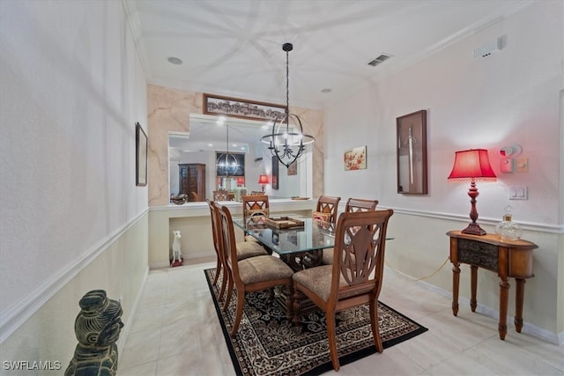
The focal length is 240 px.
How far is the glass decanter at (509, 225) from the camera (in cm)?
199.1
